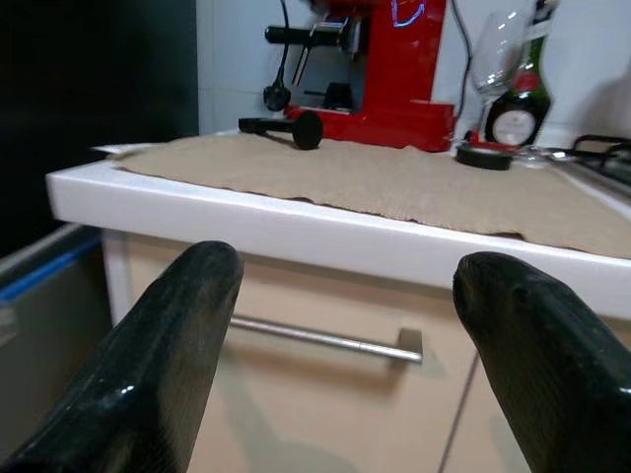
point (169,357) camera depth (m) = 0.061
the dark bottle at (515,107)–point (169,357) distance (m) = 0.699
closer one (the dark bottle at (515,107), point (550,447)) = point (550,447)
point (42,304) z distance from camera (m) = 0.323
